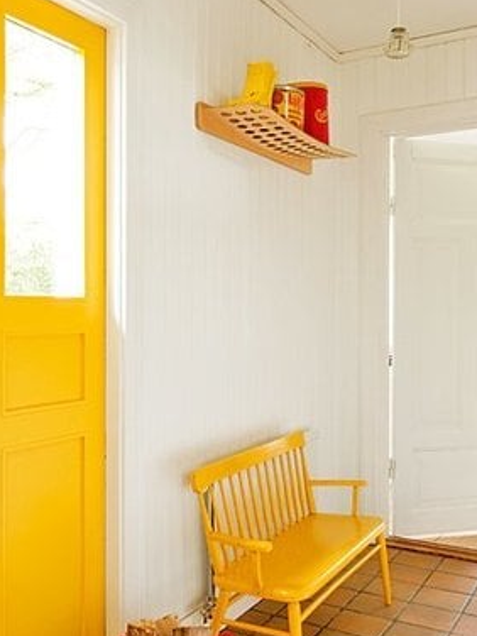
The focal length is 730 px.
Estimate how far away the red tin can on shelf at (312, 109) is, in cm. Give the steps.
Opposite edges: (316, 82), (319, 142)
True size: about 24.8 cm
Apparent size = sqrt((319 - 316)^2 + (142 - 82)^2) = 60 px
Distance from the camera = focal length * true size / apparent size = 730 * 24.8 / 60 = 301.7 cm
